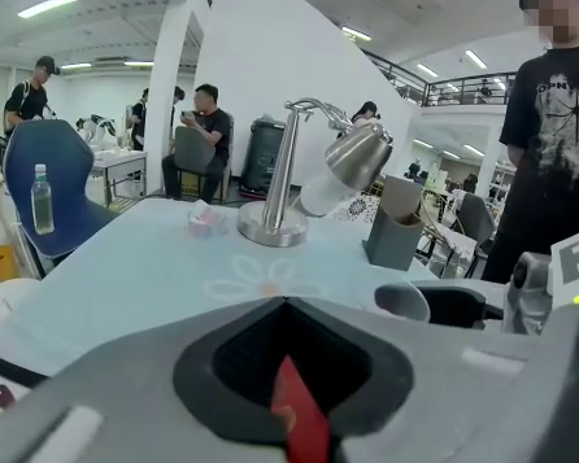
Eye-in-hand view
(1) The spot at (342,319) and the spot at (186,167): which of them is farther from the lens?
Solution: The spot at (186,167)
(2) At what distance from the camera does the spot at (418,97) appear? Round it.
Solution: 3.7 m
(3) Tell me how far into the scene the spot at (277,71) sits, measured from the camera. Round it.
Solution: 2.2 m
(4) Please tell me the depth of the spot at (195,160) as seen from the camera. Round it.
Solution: 1.5 m
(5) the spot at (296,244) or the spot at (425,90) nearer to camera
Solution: The spot at (296,244)
